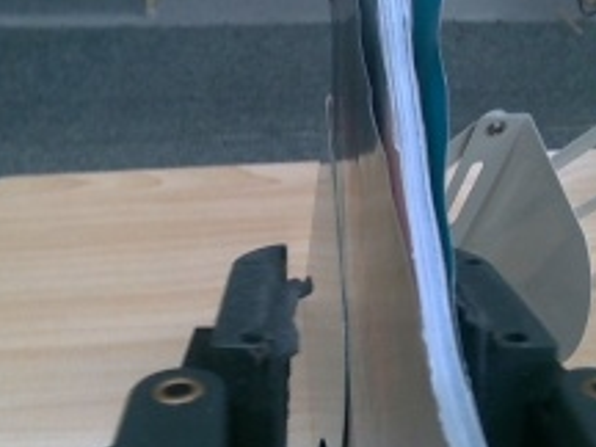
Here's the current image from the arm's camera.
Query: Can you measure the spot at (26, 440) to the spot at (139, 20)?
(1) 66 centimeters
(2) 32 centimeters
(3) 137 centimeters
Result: (3) 137 centimeters
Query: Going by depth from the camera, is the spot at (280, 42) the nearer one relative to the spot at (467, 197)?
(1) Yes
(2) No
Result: (2) No
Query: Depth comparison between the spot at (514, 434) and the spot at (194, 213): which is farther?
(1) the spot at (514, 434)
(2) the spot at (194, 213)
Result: (2) the spot at (194, 213)
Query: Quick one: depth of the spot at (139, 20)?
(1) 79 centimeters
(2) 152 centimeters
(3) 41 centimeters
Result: (2) 152 centimeters
